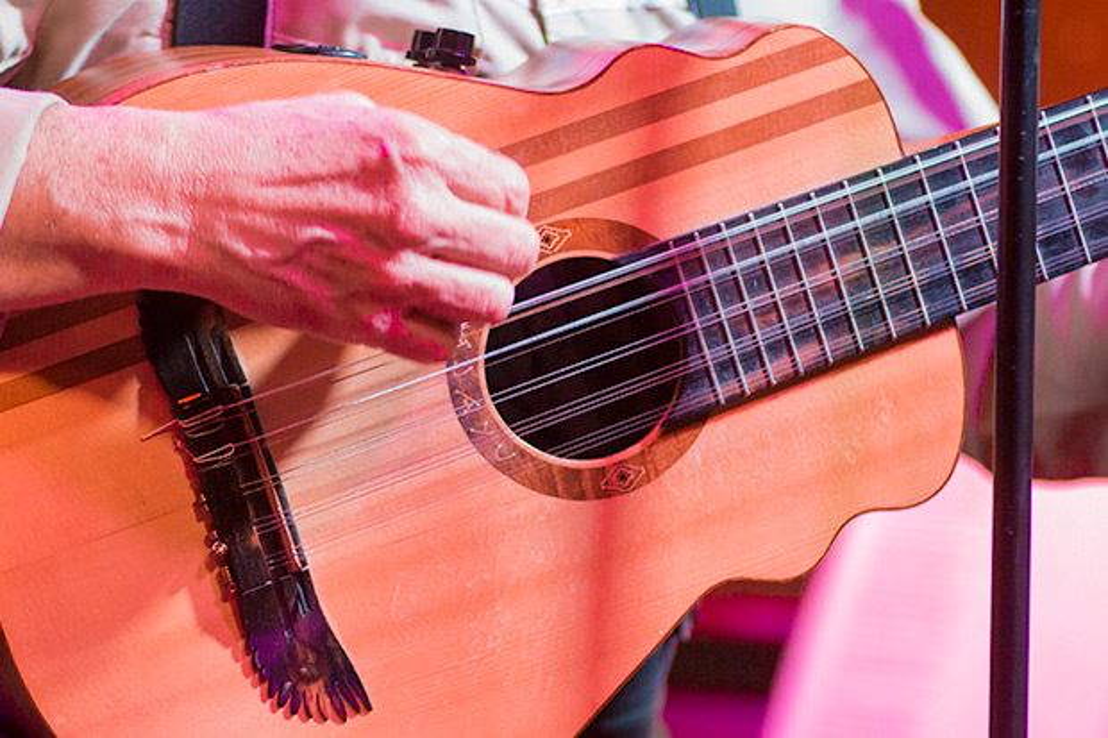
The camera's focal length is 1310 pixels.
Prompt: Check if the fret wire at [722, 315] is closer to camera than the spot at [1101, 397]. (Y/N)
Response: Y

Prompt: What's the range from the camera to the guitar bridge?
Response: About 42.5 cm

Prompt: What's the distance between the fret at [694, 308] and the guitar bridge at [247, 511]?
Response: About 17.0 cm

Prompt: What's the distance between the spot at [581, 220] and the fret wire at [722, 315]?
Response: About 6.2 cm

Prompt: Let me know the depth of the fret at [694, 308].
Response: About 46.7 cm

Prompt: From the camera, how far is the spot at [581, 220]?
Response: About 45.6 cm

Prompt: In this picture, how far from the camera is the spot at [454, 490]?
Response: About 44.9 cm

